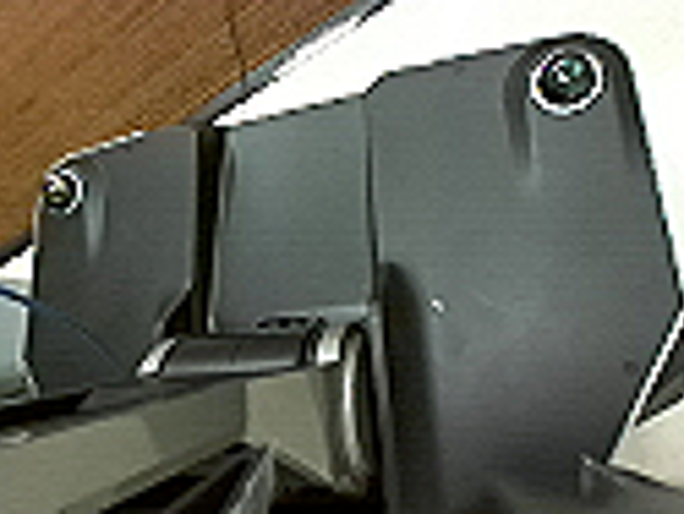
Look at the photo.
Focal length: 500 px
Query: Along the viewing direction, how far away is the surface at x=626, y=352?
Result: 13.6 in.
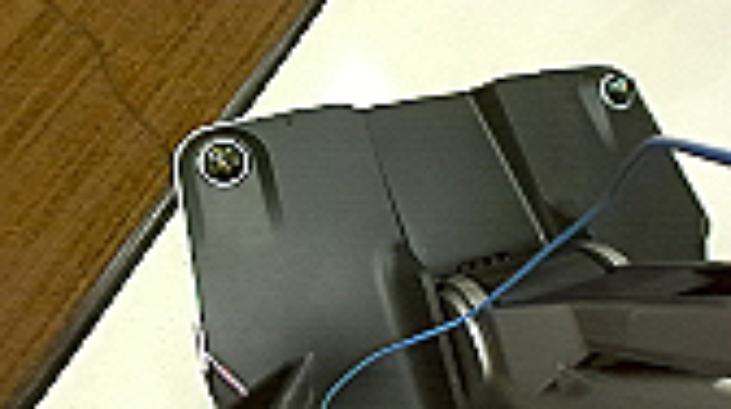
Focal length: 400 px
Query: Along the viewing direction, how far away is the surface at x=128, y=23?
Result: 28.1 in.
